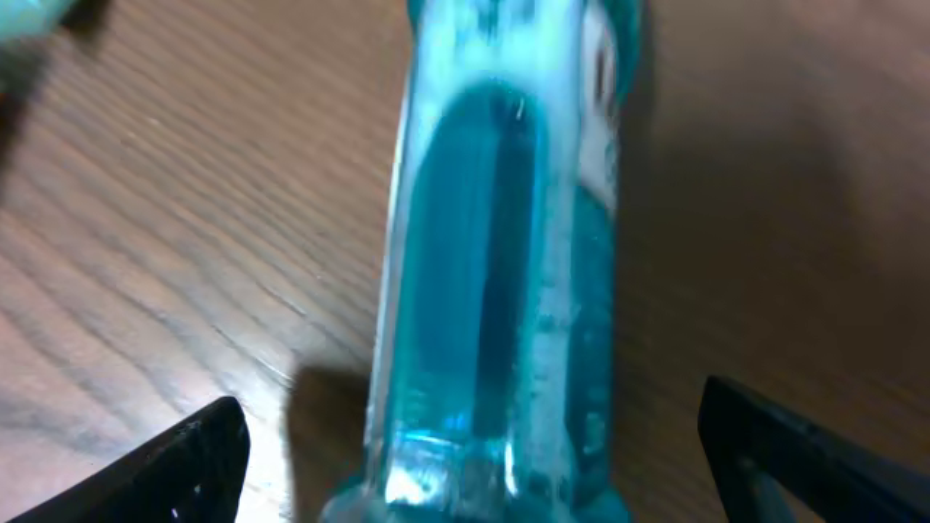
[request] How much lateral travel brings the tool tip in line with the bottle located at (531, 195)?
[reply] Approximately 1.0 cm to the right.
